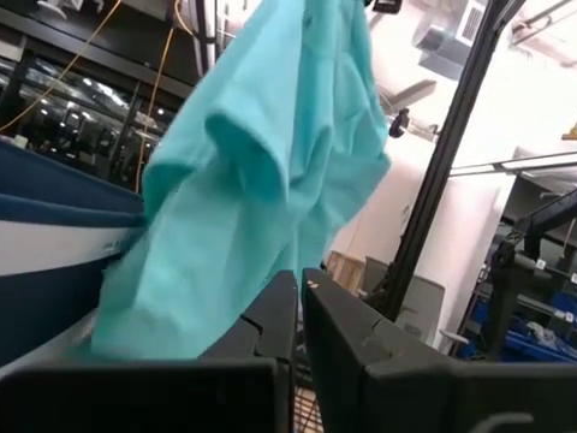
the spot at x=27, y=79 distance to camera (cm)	473
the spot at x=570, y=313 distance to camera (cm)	533
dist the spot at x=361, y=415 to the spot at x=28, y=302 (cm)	20
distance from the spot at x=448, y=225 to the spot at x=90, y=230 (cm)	469
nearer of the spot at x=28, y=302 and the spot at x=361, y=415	spot at x=361, y=415
